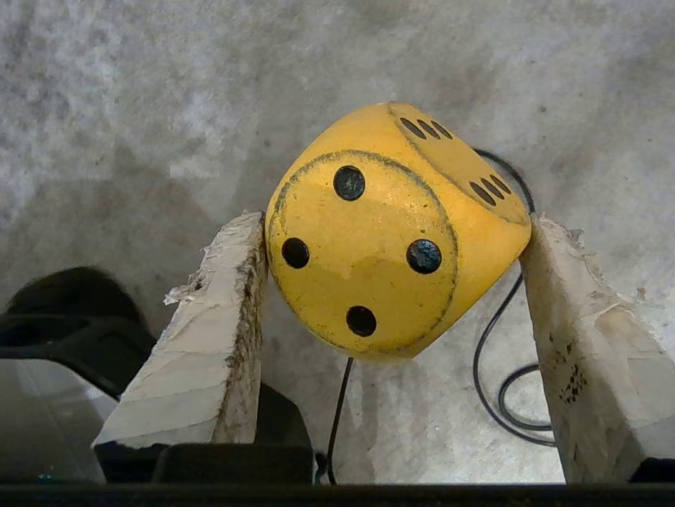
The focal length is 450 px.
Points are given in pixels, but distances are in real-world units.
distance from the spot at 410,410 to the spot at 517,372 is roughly 14 centimeters
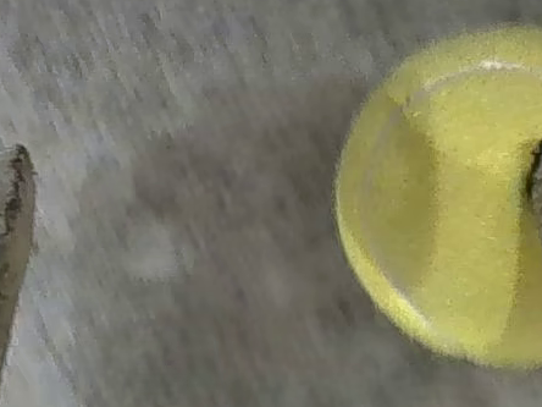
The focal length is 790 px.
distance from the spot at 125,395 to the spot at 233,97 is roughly 10 centimeters
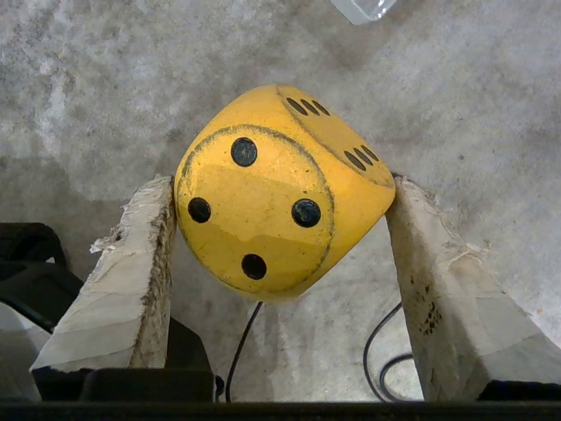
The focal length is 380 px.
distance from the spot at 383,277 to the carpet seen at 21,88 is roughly 56 centimeters
